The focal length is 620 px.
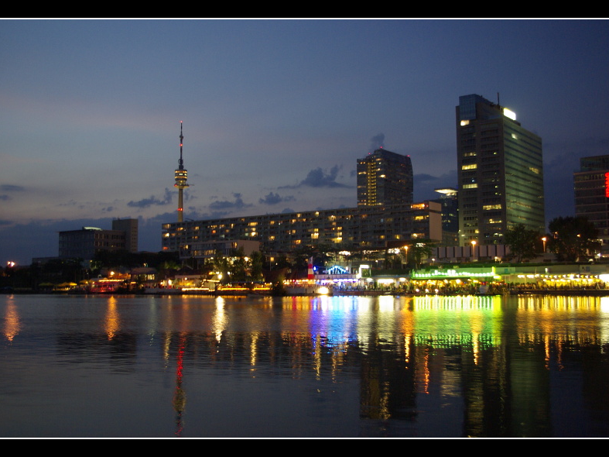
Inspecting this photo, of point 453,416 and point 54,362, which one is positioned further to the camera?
point 54,362

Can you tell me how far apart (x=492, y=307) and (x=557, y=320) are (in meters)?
19.0

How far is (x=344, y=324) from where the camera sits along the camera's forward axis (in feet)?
133

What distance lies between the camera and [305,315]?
173ft

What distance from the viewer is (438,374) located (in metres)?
18.7

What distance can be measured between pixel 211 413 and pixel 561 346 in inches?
682

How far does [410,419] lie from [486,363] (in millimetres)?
8786

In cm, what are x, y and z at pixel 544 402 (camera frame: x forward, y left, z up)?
(1482, -569, -412)

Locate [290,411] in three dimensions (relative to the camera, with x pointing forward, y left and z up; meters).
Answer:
(14.12, 0.32, -4.15)

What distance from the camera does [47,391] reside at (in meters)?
16.9

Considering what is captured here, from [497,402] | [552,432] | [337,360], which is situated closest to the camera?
[552,432]

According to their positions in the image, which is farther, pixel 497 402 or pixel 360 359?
pixel 360 359

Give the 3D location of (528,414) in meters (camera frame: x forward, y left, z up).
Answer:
(13.56, -4.87, -4.04)

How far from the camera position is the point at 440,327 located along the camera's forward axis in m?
36.6

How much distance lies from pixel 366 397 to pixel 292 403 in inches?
75.8

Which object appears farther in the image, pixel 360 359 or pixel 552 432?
pixel 360 359

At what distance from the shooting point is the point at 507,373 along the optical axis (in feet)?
62.1

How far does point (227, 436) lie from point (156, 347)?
15.8m

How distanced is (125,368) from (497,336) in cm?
1801

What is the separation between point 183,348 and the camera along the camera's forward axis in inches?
1038

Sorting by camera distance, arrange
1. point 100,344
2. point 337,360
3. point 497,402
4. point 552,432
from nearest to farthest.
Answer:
point 552,432 < point 497,402 < point 337,360 < point 100,344

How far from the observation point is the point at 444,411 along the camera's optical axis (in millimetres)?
13767

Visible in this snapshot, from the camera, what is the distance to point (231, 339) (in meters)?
30.5
